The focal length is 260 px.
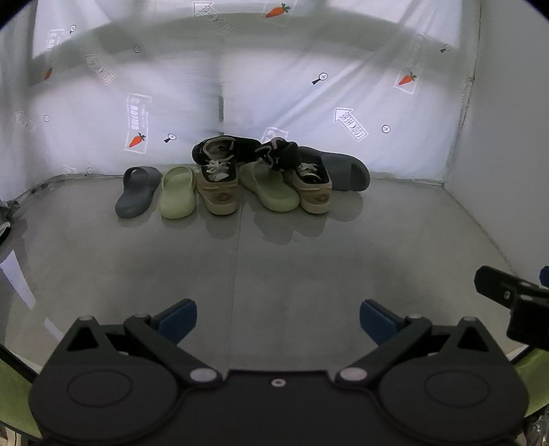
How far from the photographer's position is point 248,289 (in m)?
0.449

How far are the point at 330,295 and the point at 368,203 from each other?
0.376 m

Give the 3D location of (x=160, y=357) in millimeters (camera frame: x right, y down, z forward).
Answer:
(-36, 36, 65)

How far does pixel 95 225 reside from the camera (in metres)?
0.555

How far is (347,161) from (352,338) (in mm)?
502

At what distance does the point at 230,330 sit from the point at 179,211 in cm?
34.1

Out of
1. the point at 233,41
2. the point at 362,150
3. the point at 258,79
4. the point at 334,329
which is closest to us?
the point at 334,329

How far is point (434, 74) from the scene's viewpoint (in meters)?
0.609

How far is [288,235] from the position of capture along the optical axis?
57.5 centimetres

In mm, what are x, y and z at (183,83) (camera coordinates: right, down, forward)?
(-288, -460, 620)

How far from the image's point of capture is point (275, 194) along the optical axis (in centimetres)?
65.2

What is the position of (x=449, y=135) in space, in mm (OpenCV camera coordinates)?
(635, -386, 749)

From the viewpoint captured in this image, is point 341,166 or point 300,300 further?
point 341,166

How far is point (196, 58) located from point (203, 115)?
0.186 m

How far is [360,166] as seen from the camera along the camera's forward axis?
0.693 m

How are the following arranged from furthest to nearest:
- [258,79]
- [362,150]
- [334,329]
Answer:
[362,150] → [258,79] → [334,329]

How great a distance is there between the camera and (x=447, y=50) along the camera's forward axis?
0.544m

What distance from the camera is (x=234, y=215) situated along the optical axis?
0.622 metres

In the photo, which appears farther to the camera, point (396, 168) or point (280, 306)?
point (396, 168)

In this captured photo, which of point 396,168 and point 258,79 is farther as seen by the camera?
point 396,168

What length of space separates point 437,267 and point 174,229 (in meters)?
0.631

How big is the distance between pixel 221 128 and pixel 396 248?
614 millimetres

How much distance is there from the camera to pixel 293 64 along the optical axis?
62.2cm
